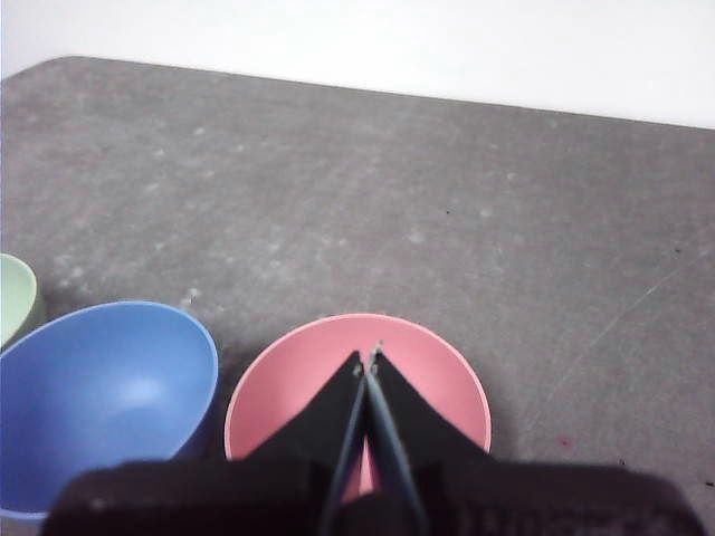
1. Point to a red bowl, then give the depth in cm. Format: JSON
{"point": [435, 381], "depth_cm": 33.4}
